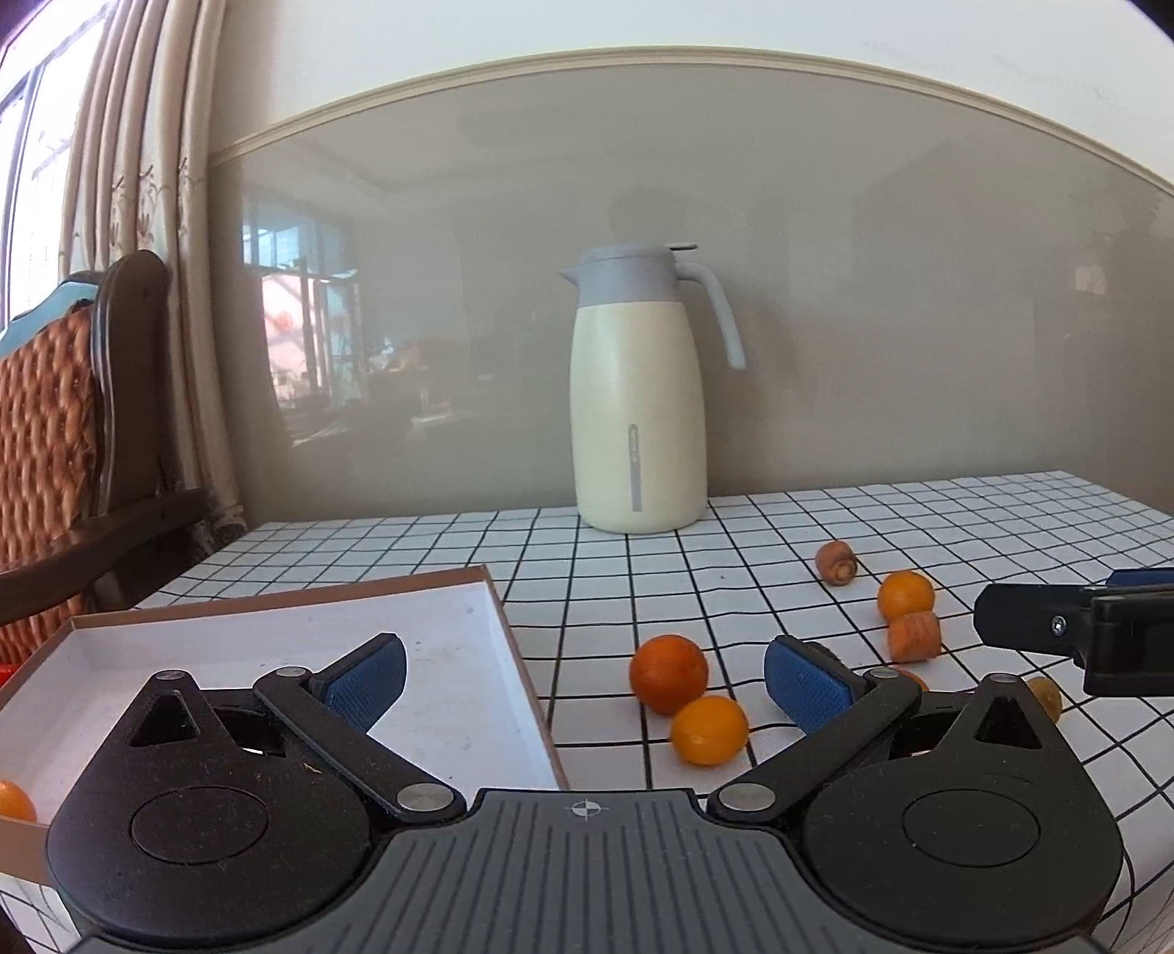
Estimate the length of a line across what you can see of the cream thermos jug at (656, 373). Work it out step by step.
Real size ≈ 26.7 cm
Edges: (648, 244), (667, 530)
Apparent size = √((667 - 648)² + (530 - 244)²) = 287 px
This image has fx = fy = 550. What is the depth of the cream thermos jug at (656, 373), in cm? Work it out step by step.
Depth = focal length · real size / apparent size = 550 · 26.7 / 287 = 51.2 cm
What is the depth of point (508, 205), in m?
0.57
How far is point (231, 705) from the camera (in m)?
0.08
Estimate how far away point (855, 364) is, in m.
0.59
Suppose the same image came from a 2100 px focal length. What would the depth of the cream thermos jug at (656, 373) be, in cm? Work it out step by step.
Depth = focal length · real size / apparent size = 2100 · 26.7 / 287 = 195.4 cm
